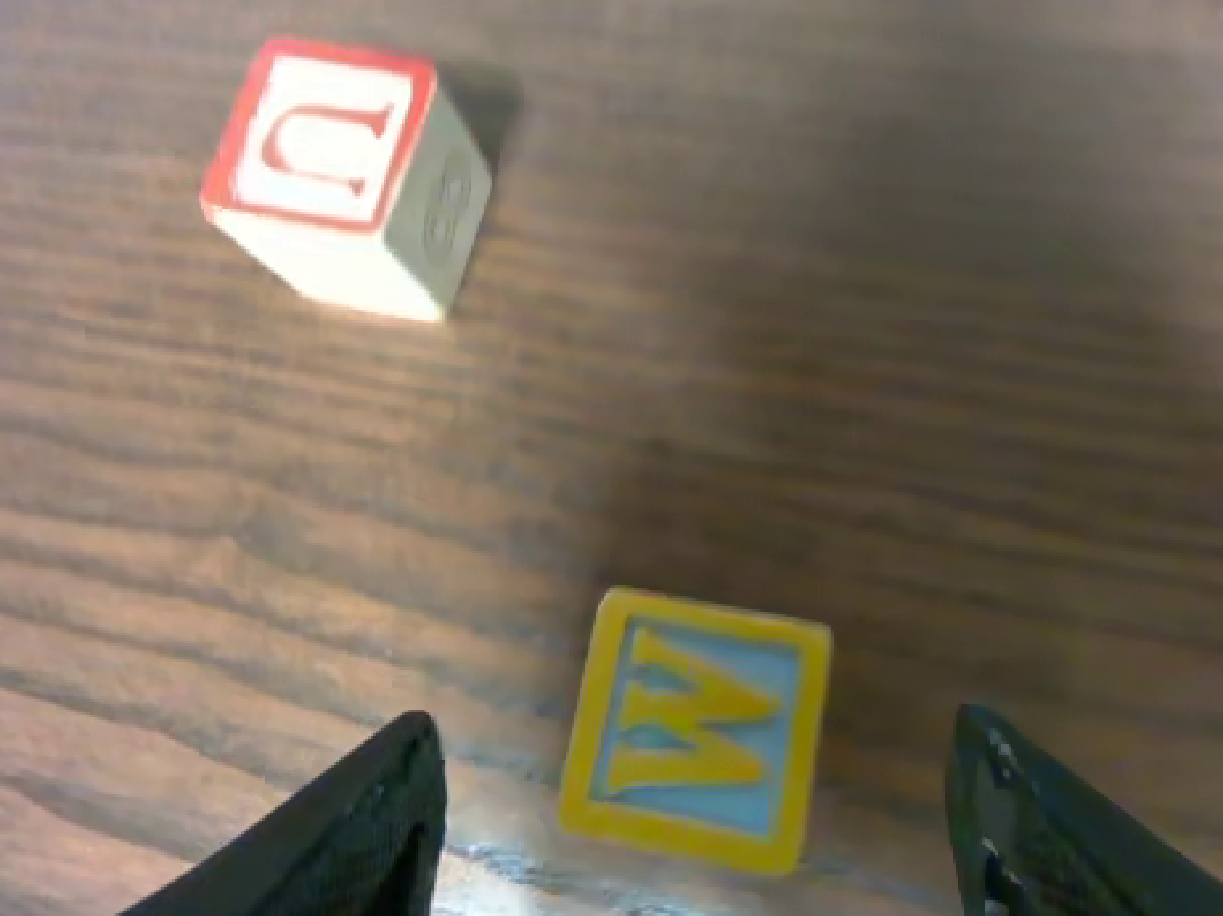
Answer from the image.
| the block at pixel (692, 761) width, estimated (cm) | 2.9 |
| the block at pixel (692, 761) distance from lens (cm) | 10.3 |
